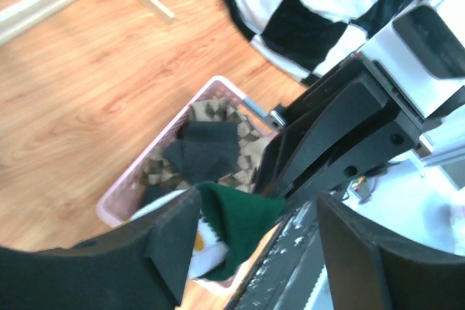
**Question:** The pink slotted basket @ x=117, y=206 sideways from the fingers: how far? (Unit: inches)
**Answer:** left by 8.4

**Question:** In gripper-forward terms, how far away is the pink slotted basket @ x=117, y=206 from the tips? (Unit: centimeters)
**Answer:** 12.4

